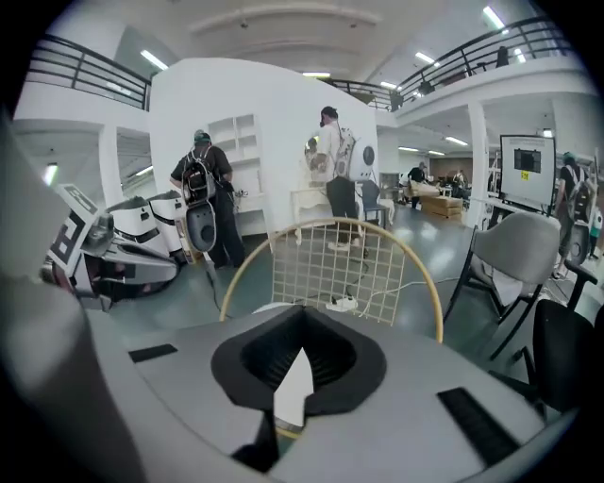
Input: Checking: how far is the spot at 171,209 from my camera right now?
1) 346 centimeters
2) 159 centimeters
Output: 2)
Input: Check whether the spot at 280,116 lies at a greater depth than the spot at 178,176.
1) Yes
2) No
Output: 1)
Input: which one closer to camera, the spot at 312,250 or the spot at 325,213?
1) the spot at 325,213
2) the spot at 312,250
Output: 2)
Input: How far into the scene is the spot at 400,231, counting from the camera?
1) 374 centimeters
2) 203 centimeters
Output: 2)
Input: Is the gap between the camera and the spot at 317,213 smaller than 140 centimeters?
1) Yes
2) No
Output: 2)
